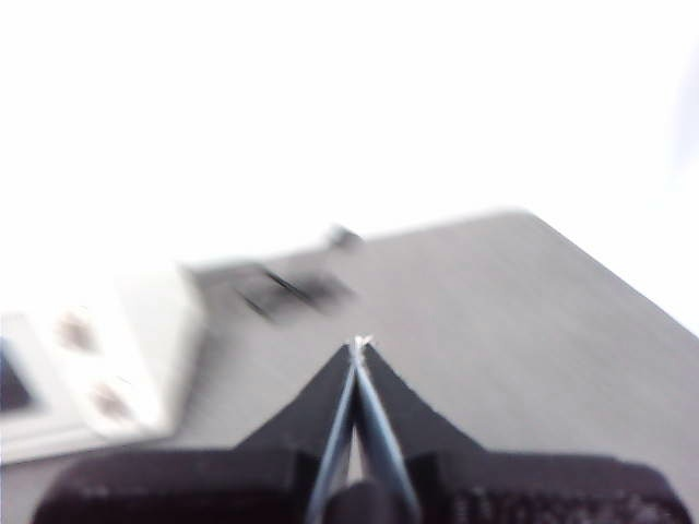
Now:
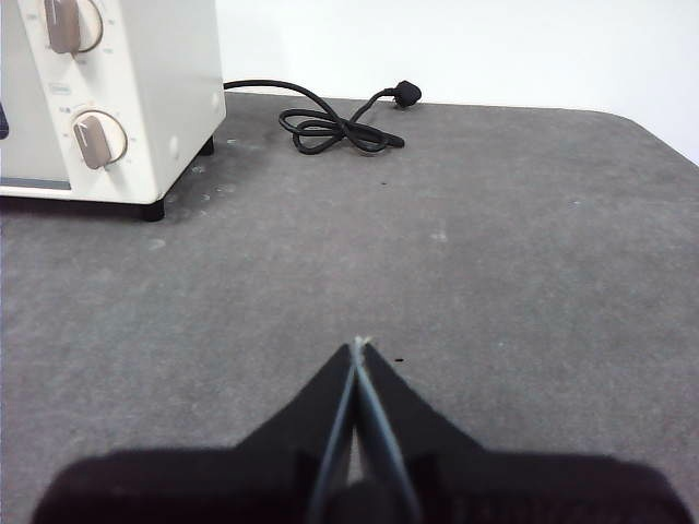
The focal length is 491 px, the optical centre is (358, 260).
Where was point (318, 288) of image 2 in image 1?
hidden
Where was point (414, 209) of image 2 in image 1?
hidden
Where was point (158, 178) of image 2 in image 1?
[165, 402]
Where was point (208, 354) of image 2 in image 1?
out of view
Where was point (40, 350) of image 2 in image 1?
out of view
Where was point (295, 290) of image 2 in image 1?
hidden
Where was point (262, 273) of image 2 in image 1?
hidden
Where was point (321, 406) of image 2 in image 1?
on the gripper
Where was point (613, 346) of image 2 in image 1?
hidden
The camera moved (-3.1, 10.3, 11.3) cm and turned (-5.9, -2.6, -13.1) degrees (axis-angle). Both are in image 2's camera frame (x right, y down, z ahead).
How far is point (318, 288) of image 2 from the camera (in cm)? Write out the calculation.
Same point in image 1: hidden, so can't triangulate
Depth by eye ~ 34.2 cm
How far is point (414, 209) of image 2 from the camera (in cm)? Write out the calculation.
Same point in image 1: hidden, so can't triangulate
Depth by eye ~ 44.8 cm
